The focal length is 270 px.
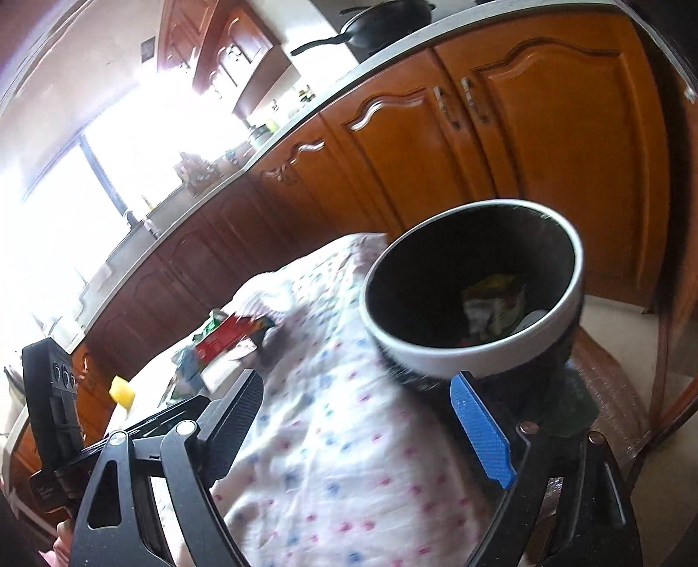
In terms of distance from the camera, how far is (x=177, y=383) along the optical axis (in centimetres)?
30.7

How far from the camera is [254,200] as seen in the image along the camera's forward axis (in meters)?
1.409

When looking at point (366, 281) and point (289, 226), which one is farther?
point (289, 226)

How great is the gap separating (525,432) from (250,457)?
0.205 metres

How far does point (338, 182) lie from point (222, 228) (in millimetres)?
811

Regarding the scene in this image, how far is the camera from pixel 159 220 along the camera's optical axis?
143.5cm

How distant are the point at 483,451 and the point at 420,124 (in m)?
0.650

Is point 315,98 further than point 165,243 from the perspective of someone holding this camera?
No

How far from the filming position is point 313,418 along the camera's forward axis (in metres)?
0.197

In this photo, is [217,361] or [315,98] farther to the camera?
[315,98]

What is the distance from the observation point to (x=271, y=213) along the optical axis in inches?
58.37

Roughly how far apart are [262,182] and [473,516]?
4.986 ft

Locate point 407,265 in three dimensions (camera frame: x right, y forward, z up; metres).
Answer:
(0.056, 0.280, 0.036)

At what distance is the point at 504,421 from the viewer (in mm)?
72

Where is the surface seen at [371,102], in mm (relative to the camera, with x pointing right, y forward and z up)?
(44, 545, 496)

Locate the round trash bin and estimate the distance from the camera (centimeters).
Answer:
(475,300), 28.5 centimeters

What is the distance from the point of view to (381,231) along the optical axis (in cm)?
97.0

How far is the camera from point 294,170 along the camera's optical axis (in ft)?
3.345
